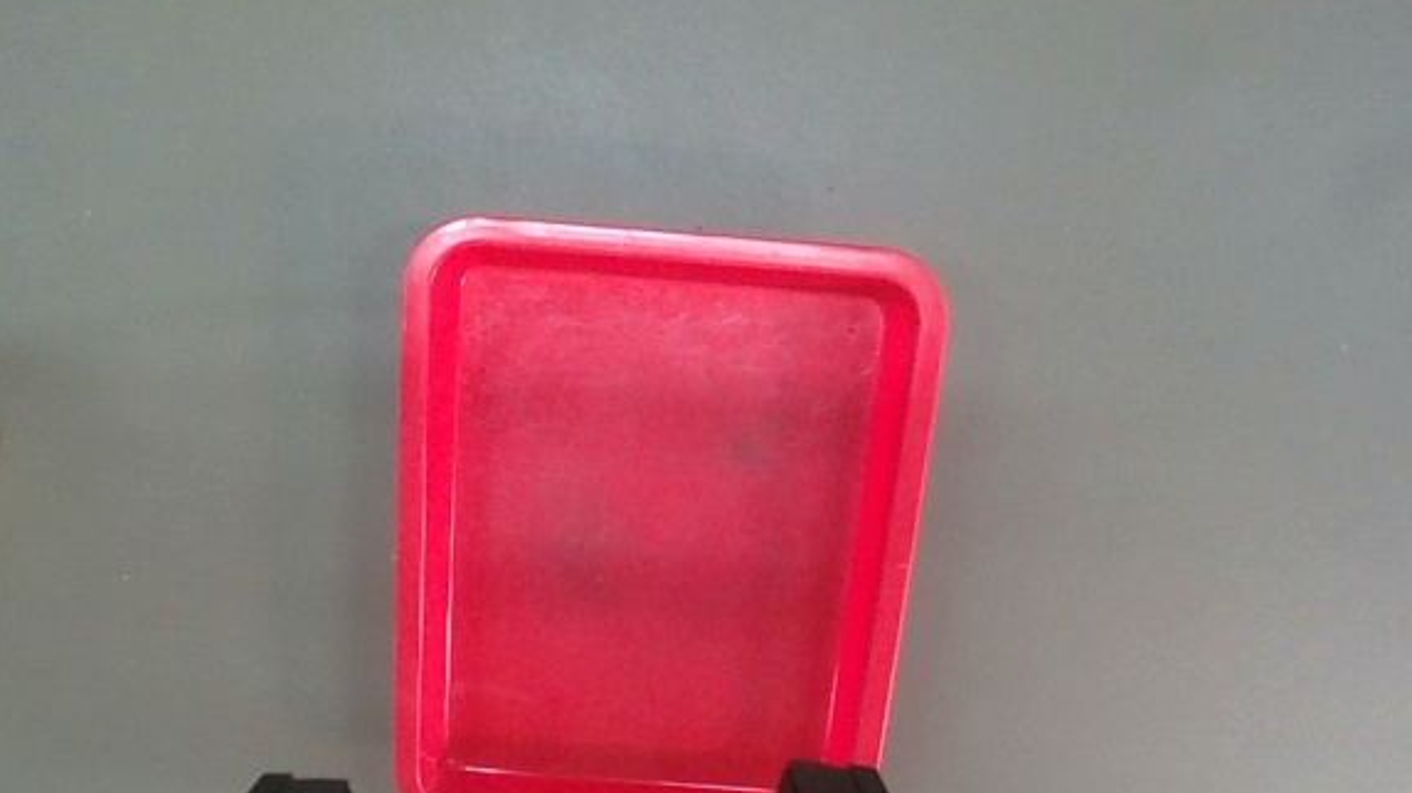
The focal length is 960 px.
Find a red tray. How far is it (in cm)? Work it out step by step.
Pixel: (664, 432)
Edges: (401, 519), (909, 559)
Apparent span = √((909 - 401)² + (559 - 519)²) = 510 px
Actual span ≈ 26.3 cm
Depth = focal length · actual span / apparent span = 960 · 26.3 / 510 = 49.5 cm
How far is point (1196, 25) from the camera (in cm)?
45.5
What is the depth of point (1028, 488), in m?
0.510
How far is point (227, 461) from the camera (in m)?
0.513
